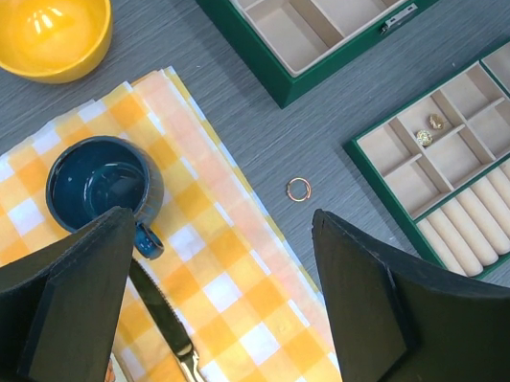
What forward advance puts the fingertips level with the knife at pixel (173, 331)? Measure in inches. 0.6 in.
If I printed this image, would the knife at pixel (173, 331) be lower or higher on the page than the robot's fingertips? Lower.
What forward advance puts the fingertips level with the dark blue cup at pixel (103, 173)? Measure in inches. 5.2 in.
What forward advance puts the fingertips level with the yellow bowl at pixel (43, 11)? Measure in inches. 10.0 in.
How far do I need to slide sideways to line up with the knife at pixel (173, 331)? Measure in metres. Left 0.044 m.
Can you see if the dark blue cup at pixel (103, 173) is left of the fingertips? Yes.
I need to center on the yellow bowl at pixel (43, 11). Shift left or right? Left.
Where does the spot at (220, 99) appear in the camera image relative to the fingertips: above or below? Above.
